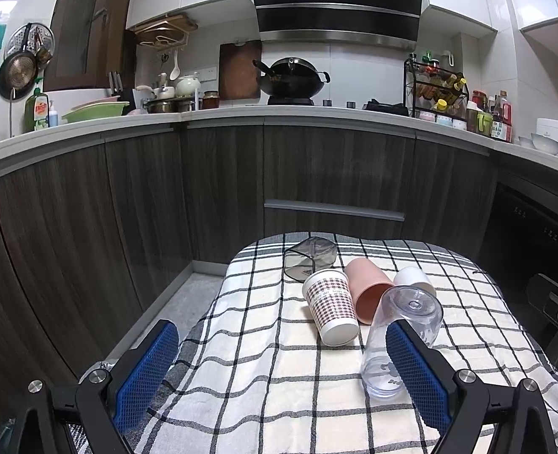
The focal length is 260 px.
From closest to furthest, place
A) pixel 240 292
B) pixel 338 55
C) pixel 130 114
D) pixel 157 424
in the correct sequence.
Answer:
pixel 157 424, pixel 240 292, pixel 130 114, pixel 338 55

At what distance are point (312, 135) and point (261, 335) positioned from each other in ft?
2.65

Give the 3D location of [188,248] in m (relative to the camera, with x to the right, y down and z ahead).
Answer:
(-0.455, 0.103, 1.247)

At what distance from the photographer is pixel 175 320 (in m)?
1.00

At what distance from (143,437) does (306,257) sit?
435 millimetres

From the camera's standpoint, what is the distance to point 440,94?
42.59 inches

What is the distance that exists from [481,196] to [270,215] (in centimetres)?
93.8

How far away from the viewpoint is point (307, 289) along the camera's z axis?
1.206ft

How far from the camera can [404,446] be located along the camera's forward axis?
6.67 inches

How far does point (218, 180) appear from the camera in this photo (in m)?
1.10

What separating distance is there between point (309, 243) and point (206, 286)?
89.8 cm

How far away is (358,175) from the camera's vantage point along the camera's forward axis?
97.3 cm

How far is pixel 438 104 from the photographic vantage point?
1.04m

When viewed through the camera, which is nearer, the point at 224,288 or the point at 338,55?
the point at 224,288

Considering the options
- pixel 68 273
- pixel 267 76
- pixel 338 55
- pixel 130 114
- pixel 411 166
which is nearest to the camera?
pixel 68 273

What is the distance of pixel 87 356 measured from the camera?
0.57 metres

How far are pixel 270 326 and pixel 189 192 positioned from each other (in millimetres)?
948

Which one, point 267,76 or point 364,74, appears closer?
point 267,76

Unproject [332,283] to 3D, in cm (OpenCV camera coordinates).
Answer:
(7.5, 7.7, 34.9)

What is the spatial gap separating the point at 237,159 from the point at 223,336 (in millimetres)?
847

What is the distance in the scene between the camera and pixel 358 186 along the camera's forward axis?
989mm

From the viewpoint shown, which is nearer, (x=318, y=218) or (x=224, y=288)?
(x=224, y=288)

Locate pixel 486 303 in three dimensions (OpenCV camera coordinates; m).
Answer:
(0.409, 0.141, 0.375)
